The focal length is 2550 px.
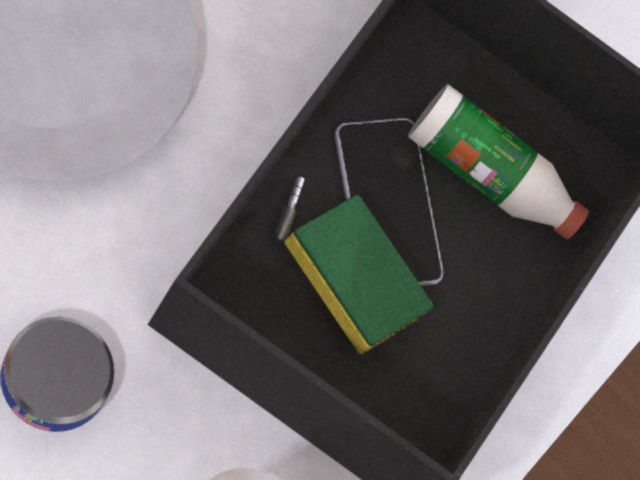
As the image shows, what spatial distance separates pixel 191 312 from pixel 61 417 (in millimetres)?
128

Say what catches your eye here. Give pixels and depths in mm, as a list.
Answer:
- bottle [496,162]: 2063 mm
- plug [288,213]: 2054 mm

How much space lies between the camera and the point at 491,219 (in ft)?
6.911

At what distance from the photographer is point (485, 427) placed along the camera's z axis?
1924 mm

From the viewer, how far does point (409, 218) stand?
208.1cm

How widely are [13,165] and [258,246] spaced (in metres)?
0.207

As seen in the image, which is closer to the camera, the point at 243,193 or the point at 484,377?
the point at 243,193

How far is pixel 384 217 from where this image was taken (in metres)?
2.076

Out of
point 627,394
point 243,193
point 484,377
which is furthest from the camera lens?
point 627,394

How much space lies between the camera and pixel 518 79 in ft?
7.059

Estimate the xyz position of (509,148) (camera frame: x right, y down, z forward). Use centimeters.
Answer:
(15.4, -7.4, 206.7)

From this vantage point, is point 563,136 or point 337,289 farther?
point 563,136

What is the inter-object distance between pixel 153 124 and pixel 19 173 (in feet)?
0.388

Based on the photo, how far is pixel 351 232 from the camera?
6.683 ft

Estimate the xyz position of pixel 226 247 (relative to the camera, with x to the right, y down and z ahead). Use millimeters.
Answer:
(-75, 6, 2046)

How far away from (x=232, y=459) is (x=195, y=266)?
16.7 cm

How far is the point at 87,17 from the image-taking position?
6.815 feet

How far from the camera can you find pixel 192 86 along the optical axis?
2084 mm
